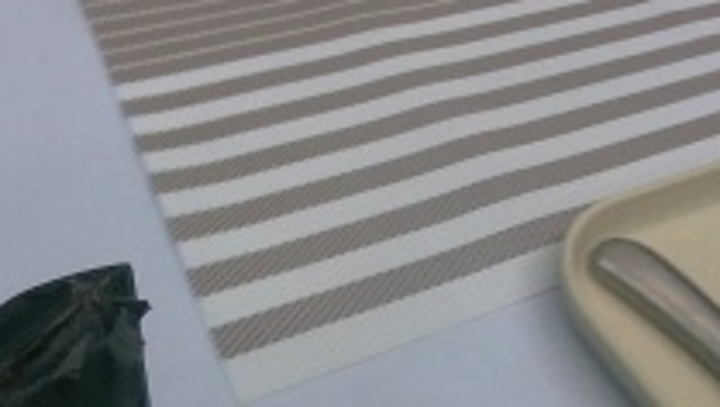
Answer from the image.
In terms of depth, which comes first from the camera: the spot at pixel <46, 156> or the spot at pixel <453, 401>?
The spot at pixel <453, 401>.

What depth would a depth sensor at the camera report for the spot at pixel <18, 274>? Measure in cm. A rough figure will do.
21 centimetres.

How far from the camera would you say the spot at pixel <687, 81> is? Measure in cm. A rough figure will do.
28 centimetres.

